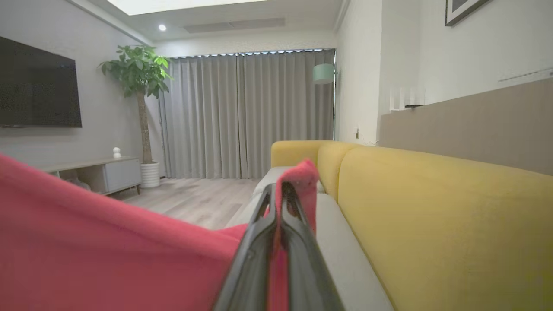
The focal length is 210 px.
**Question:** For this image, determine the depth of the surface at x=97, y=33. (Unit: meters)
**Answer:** around 2.42 m

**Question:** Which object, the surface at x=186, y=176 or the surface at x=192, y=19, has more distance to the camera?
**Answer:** the surface at x=186, y=176

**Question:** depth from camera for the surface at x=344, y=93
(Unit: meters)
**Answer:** around 2.63 m

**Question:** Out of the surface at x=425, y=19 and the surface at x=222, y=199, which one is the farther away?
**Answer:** the surface at x=222, y=199

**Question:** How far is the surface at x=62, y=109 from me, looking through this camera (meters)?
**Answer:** around 2.01 m

